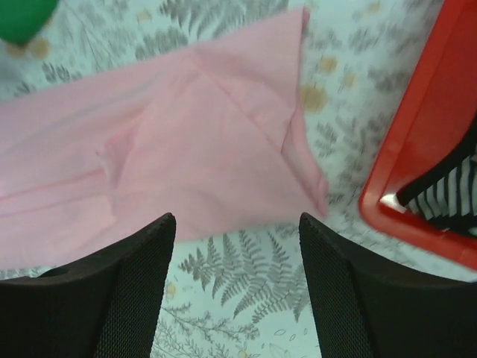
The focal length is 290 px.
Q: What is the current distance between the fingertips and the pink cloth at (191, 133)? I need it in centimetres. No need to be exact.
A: 20 cm.
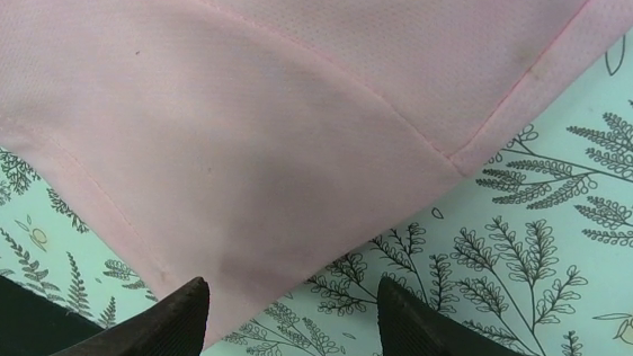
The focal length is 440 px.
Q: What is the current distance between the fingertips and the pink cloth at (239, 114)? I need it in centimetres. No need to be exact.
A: 6 cm.
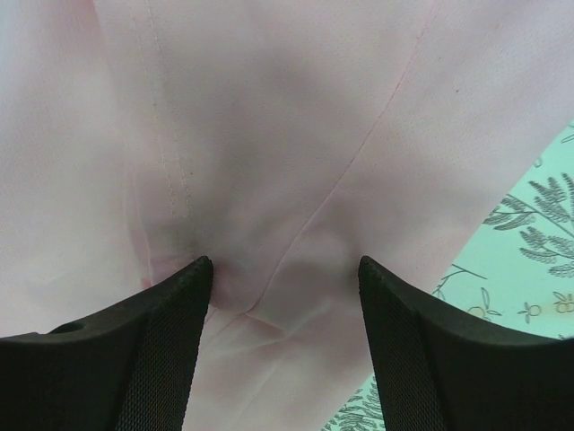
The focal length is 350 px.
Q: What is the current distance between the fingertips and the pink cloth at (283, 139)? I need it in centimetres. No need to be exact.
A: 5 cm.
